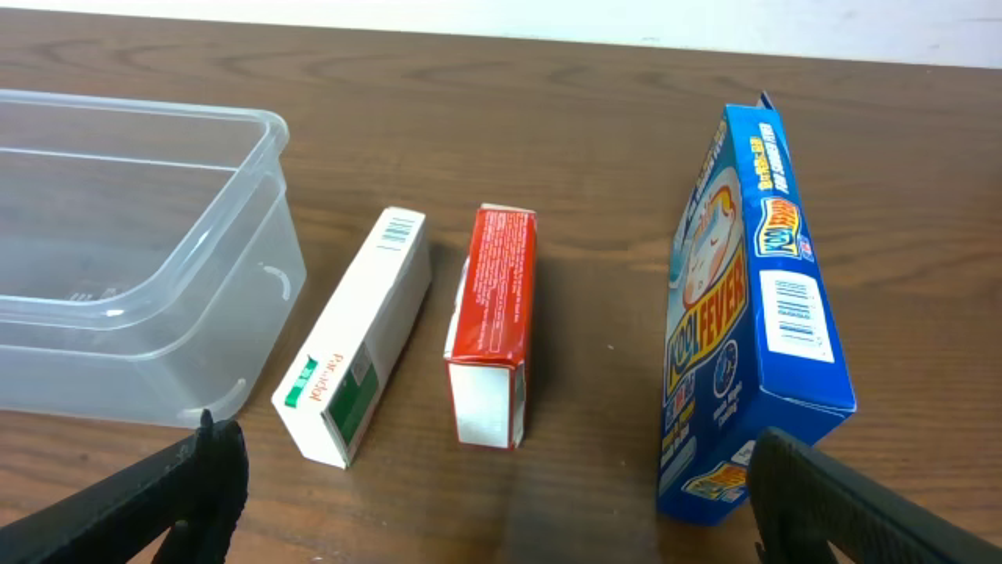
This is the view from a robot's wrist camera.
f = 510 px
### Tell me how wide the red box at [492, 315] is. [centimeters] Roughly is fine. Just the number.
3

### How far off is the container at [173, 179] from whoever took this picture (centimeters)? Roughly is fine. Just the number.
28

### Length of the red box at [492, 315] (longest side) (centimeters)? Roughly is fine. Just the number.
11

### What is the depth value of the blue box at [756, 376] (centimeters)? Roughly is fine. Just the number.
14

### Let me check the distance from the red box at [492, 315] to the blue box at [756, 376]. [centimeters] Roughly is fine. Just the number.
9

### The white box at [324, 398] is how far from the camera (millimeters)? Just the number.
193

